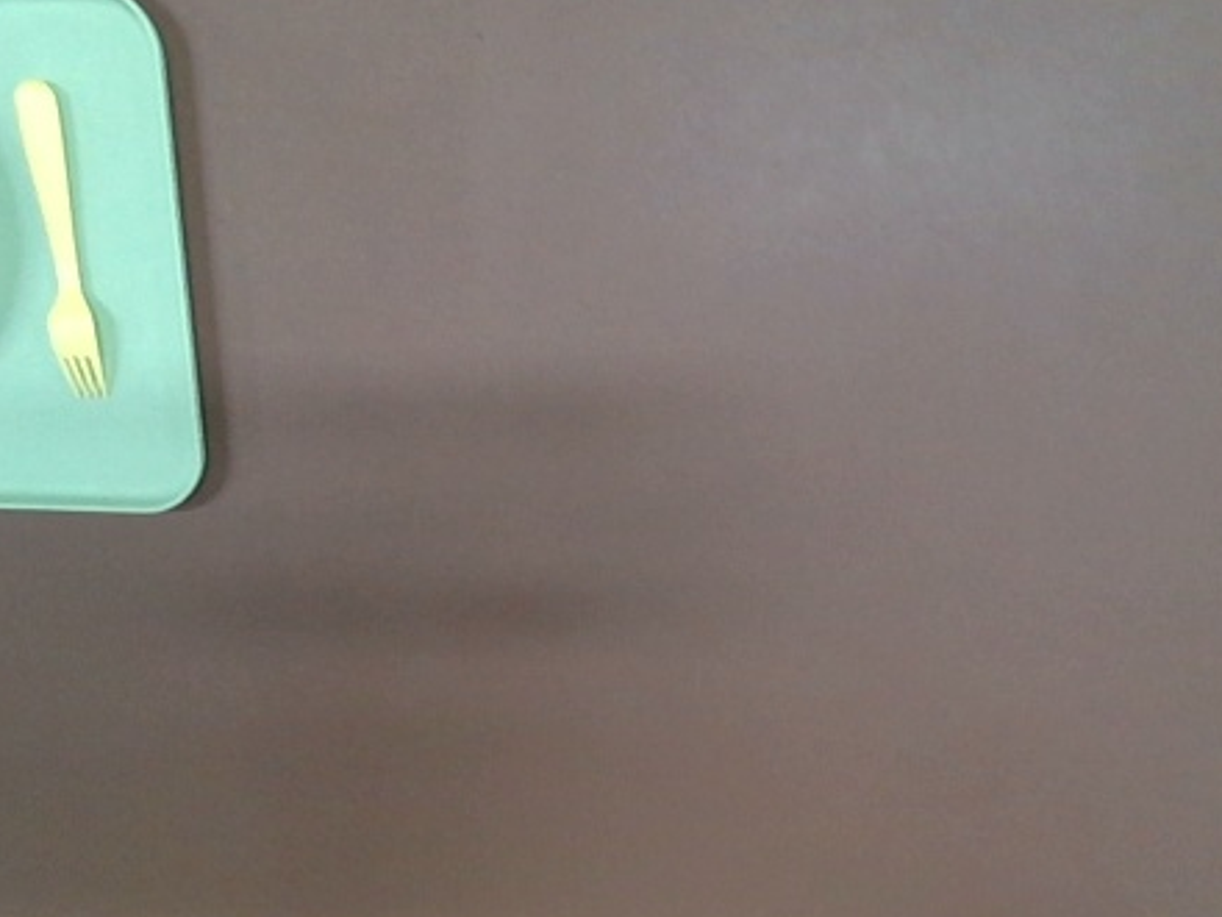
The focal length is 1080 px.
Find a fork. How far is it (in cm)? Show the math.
Location: (34, 98)
Endpoints: (30, 80), (83, 395)
Apparent span = sqrt((83 - 30)**2 + (395 - 80)**2) = 319 px
Physical span ~ 15.7 cm
Depth = focal length * physical span / apparent span = 1080 * 15.7 / 319 = 53.2 cm
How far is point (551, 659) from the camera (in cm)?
61.9
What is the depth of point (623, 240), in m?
0.55
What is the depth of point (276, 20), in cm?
52.4
